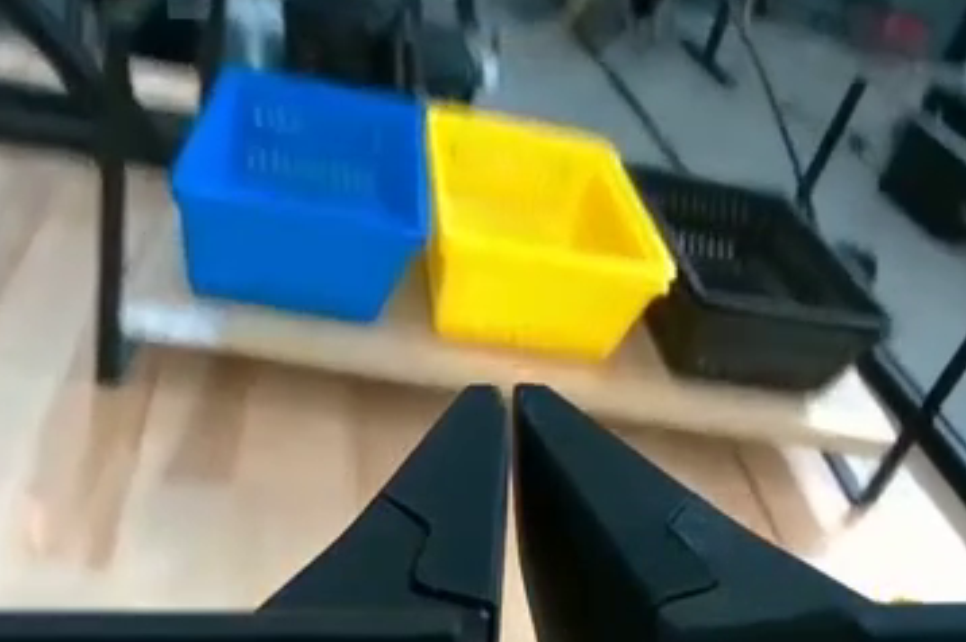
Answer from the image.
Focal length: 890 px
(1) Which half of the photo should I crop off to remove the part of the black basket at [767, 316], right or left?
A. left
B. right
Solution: B. right
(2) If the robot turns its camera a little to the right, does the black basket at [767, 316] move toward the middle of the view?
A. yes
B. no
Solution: A. yes
